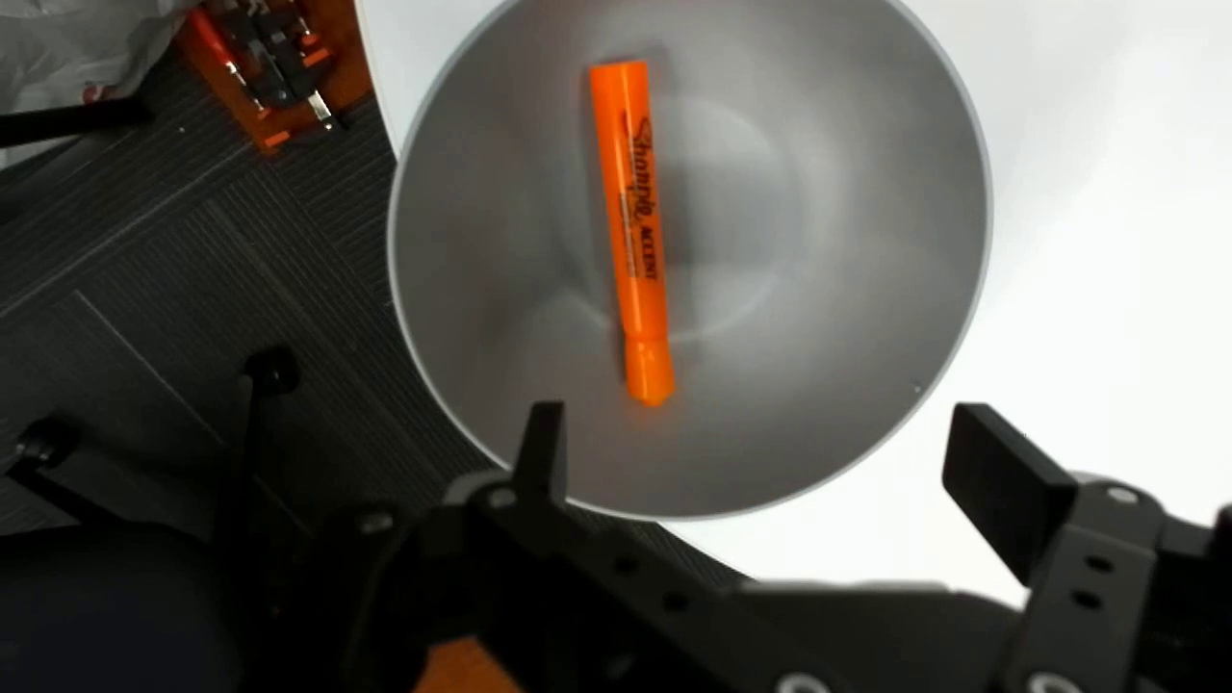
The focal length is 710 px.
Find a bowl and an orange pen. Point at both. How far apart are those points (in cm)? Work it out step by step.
Bowl: pixel (819, 142), depth ≈ 23.8 cm
Orange pen: pixel (622, 78), depth ≈ 21.5 cm
Gap across the image ≈ 6.8 cm
Depth gap = 23.8 − 21.5 = 2.3 cm
Straight-line distance = √(gap across the image² + depth gap²) = √(6.8² + 2.3²) = 7.2 cm
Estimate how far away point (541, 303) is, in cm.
25.0
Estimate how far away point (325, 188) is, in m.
0.996
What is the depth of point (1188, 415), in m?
0.302
